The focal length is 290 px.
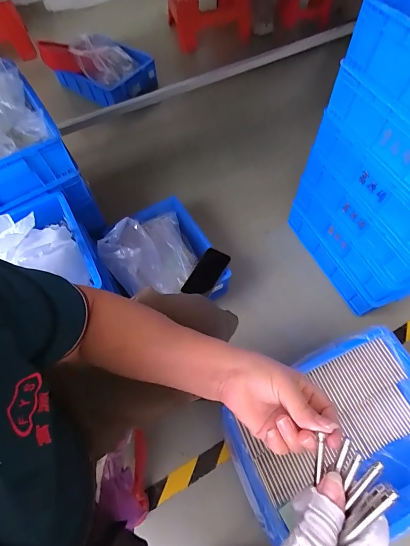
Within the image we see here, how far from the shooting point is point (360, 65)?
1.856 feet

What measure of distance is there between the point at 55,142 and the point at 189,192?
849 millimetres

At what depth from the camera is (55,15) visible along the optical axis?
150.2 cm

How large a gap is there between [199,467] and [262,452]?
0.246 m

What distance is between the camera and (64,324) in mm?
309

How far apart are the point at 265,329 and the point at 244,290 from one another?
0.150m

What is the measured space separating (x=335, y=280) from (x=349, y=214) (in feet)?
0.752

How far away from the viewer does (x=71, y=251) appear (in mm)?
613

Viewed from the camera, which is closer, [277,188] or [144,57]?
[144,57]

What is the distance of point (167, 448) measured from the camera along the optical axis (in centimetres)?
72.4

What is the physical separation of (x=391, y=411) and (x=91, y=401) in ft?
1.958

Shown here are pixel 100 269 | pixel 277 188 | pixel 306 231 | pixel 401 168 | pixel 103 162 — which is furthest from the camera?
pixel 277 188

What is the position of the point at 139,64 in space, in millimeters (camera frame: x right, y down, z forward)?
(-280, -895, 1264)

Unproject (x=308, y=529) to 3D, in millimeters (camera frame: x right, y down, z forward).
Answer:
(79, 197, 226)

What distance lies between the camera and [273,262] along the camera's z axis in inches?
40.20

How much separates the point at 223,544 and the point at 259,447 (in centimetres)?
28.0

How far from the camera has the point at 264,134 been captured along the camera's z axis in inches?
52.44

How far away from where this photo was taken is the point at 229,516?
65.1cm

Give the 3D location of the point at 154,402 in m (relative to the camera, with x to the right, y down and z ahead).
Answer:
(-0.069, 0.179, 0.406)

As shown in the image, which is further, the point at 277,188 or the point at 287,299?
the point at 277,188

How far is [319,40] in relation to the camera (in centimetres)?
127.9

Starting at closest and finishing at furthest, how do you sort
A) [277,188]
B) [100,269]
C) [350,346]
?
[350,346] → [100,269] → [277,188]

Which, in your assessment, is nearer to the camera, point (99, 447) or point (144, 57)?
point (99, 447)
